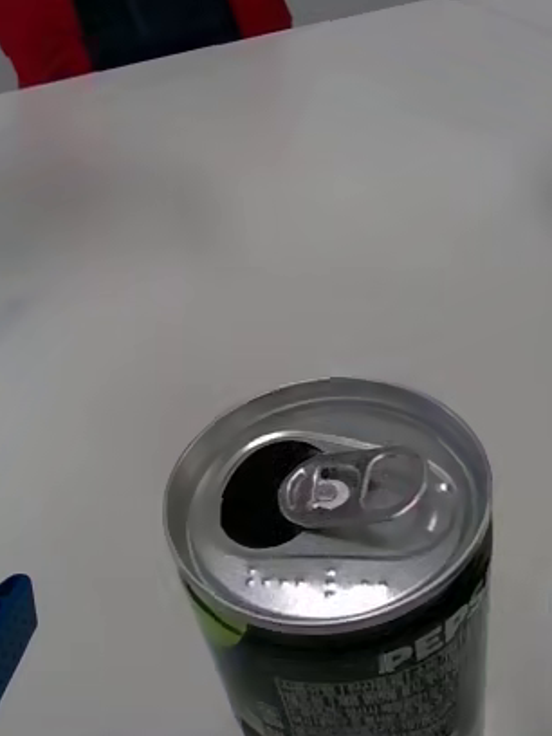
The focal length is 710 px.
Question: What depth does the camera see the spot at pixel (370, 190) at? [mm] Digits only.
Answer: 445

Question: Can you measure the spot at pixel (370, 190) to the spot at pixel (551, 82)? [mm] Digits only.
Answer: 216

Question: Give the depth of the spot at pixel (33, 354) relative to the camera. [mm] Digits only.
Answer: 341

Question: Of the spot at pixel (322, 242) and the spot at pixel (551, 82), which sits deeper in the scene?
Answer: spot at pixel (551, 82)

